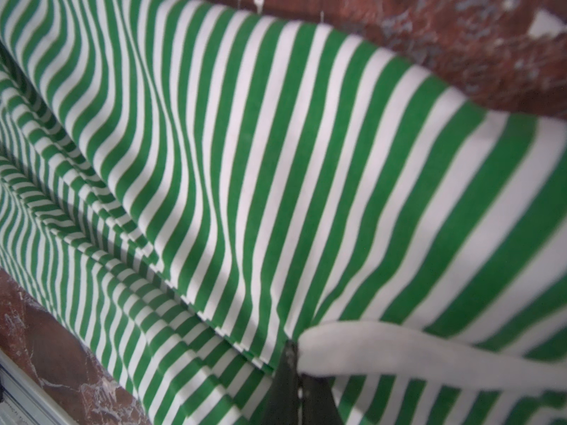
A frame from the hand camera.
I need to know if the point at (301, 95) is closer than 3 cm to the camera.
nope
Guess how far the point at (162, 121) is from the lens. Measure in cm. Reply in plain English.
Somewhere near 10.2 cm.
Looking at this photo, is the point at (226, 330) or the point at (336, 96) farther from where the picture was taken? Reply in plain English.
The point at (226, 330), by depth.
